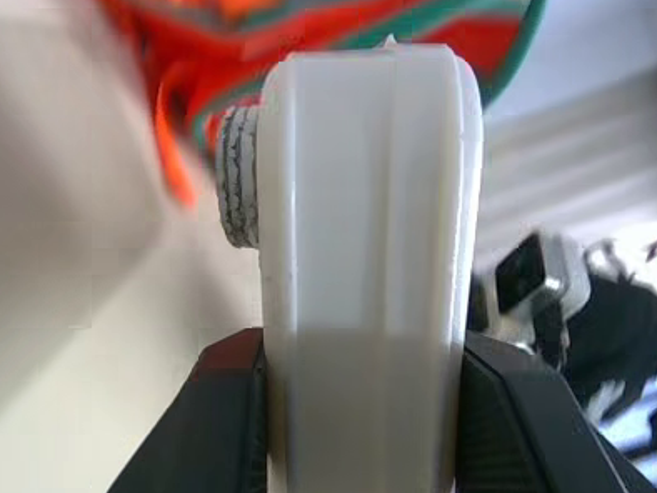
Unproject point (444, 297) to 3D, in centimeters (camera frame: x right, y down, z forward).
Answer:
(1.4, 0.6, 8.2)

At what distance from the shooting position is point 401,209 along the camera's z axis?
8.2 cm

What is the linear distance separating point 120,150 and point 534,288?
8.61 inches

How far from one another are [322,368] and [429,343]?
0.046 ft

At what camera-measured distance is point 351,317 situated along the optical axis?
0.083 m

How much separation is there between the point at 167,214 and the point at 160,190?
0.013 meters

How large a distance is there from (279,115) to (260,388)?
0.114 feet

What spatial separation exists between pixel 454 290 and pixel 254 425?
0.030 meters

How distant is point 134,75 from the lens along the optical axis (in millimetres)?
337

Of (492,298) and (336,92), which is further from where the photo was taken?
(492,298)

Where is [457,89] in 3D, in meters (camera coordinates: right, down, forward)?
(0.016, -0.019, 0.083)

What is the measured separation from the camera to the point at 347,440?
0.282 feet

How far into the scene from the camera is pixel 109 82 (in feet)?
1.013

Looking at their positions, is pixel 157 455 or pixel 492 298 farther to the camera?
pixel 492 298

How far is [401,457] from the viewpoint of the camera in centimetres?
8.6

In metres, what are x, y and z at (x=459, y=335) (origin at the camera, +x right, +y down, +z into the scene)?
(0.017, 0.012, 0.084)

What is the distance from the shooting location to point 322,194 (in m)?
0.083

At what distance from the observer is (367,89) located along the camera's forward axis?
83mm

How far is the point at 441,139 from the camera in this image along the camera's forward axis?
82mm

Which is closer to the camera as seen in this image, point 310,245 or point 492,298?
point 310,245
